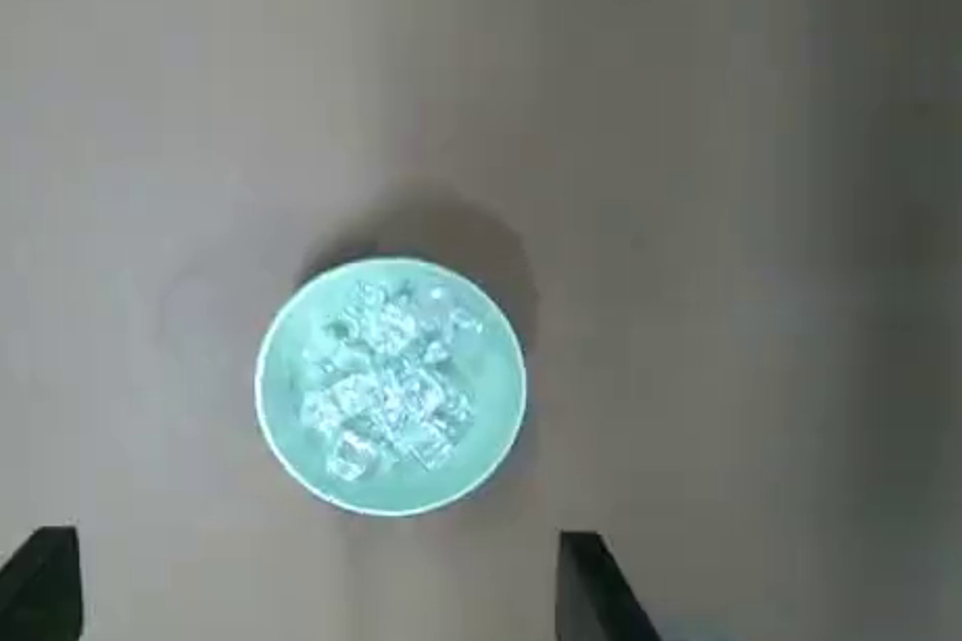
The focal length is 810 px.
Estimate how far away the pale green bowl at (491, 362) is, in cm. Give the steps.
Actual size ~ 13.5 cm
Edges: (255, 386), (524, 386)
Size in pixels = 524 - 255 = 269 px
Depth = focal length * actual size / size in pixels = 810 * 13.5 / 269 = 40.7 cm
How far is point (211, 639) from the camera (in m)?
0.490
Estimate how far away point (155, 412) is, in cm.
46.2
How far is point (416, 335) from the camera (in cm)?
42.9
